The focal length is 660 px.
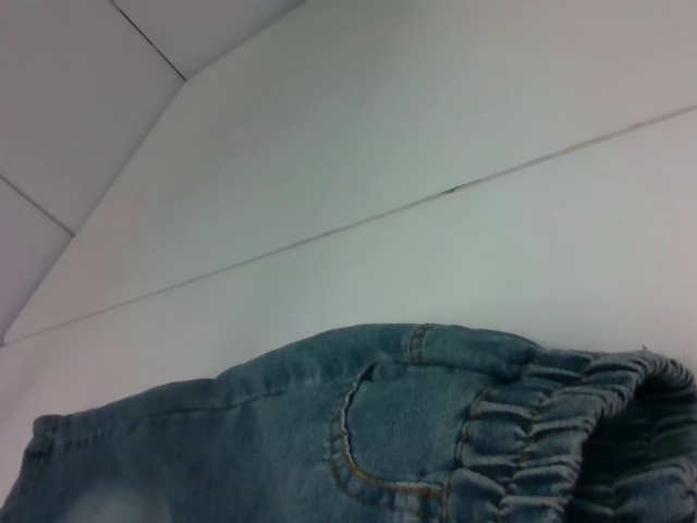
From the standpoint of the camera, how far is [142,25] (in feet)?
3.681

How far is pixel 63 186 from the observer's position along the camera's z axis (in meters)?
0.984

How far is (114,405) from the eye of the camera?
503mm

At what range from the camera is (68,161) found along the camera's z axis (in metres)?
0.994

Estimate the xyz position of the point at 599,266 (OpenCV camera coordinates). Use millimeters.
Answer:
(117, 2, 316)

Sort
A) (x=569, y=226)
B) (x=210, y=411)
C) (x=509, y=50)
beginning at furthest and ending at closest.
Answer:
(x=509, y=50)
(x=210, y=411)
(x=569, y=226)

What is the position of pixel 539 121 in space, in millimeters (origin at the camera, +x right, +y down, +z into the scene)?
(118, -90, 424)

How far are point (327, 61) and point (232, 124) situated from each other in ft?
0.517

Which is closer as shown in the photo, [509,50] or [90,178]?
[509,50]

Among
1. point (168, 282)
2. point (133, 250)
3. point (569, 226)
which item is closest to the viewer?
point (569, 226)

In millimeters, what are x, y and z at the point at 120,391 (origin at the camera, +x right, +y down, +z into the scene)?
(-195, 107, 552)

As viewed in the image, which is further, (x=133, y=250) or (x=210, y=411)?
(x=133, y=250)

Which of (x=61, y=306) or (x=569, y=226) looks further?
(x=61, y=306)

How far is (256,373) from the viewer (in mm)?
402

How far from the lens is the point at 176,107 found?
113.7 centimetres

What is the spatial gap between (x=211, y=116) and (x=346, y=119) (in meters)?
0.387

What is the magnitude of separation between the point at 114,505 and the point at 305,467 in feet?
0.583

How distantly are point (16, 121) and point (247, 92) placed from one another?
334 mm

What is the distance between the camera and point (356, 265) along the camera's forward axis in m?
0.450

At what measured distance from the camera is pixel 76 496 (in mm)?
474

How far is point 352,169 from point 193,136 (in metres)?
0.459

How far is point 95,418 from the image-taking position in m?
0.513

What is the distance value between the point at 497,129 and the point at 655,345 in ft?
0.721
